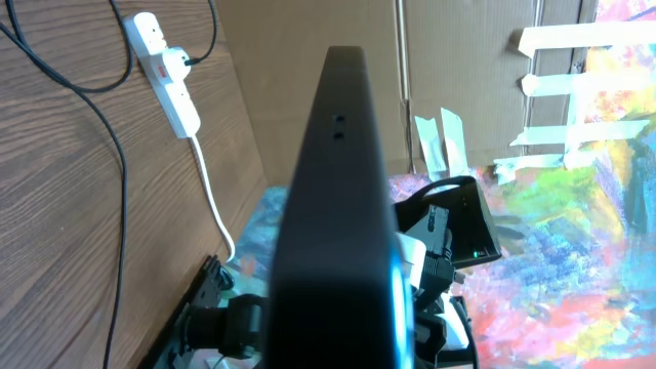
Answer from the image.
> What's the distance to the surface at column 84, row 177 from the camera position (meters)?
0.412 m
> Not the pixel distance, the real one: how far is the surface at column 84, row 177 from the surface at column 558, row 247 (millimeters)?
1251 mm
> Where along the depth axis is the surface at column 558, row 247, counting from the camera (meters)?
1.066 m
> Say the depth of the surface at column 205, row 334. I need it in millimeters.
521 mm
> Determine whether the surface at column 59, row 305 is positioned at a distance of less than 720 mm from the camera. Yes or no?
Yes
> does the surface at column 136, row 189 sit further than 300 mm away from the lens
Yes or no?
Yes
